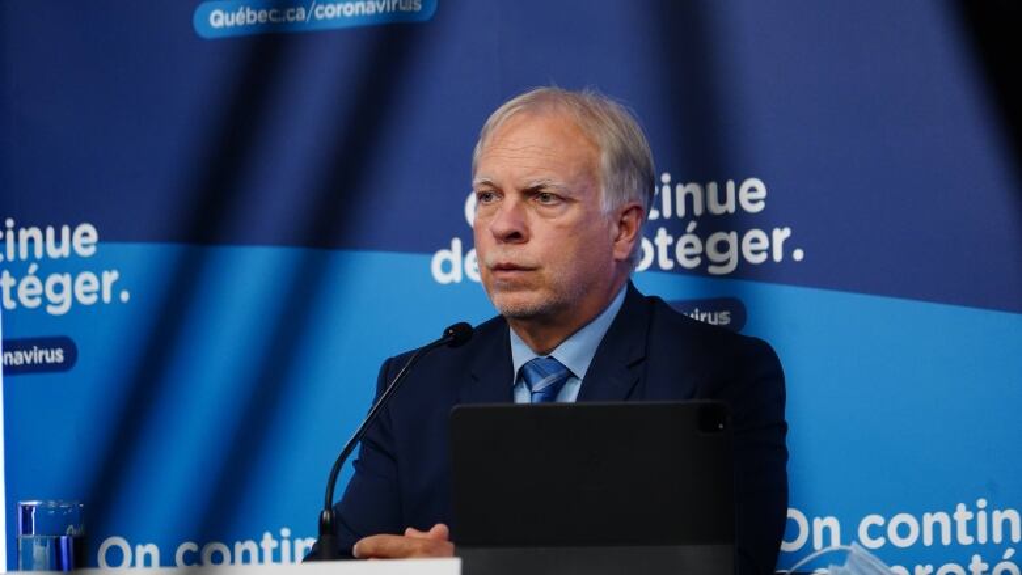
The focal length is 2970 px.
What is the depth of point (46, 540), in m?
4.500
